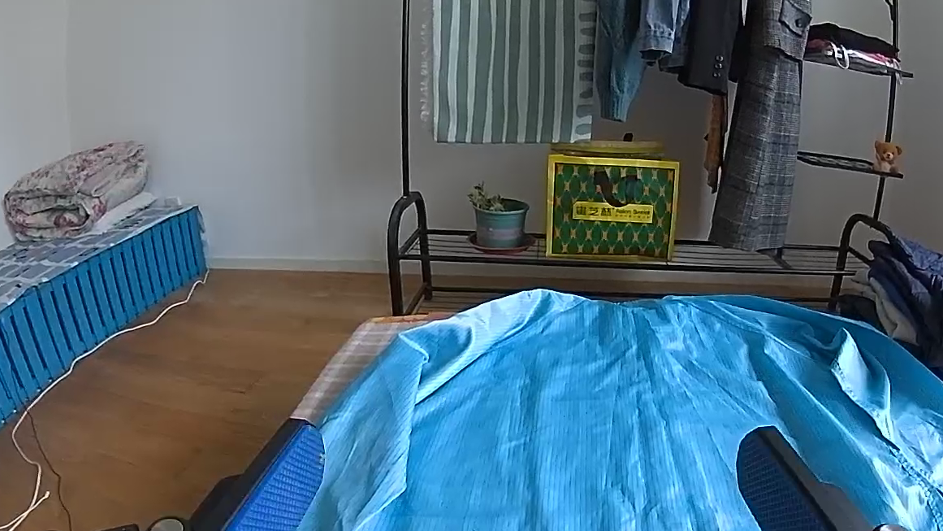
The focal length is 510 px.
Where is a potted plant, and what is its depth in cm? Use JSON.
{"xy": [499, 216], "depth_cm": 131.4}
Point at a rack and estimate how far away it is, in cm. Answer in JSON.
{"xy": [819, 260], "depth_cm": 141.3}
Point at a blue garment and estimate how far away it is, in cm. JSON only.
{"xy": [530, 484], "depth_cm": 46.1}
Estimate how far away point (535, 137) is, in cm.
125.3
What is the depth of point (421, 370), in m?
0.625
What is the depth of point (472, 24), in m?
1.155
